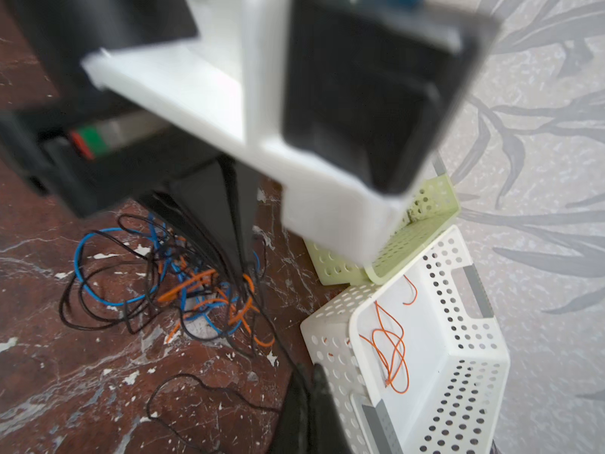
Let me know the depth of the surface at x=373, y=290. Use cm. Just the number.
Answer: 24.3
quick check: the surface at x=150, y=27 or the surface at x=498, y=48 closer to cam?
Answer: surface at x=150, y=27
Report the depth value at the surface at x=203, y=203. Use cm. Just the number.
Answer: 10.3
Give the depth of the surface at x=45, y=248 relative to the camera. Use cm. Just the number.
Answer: 16.8
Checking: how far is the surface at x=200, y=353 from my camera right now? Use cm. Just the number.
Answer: 20.5
